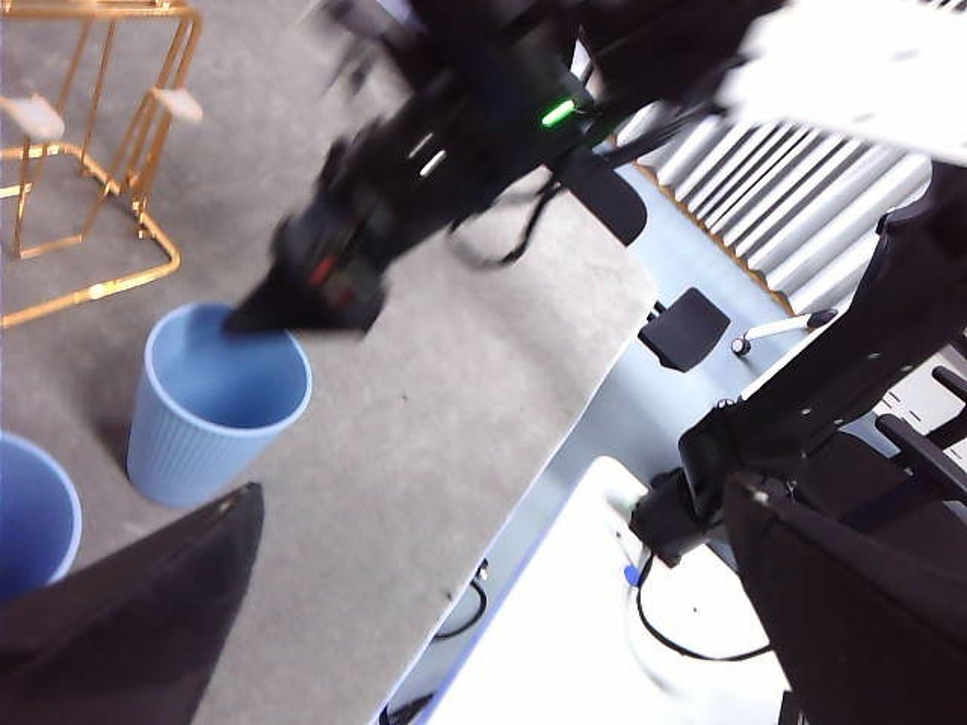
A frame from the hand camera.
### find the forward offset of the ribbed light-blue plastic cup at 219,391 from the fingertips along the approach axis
26.0 centimetres

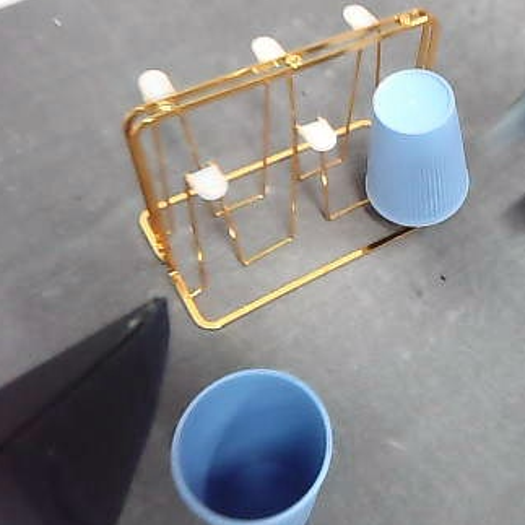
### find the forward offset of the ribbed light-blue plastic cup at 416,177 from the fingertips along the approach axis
37.7 centimetres

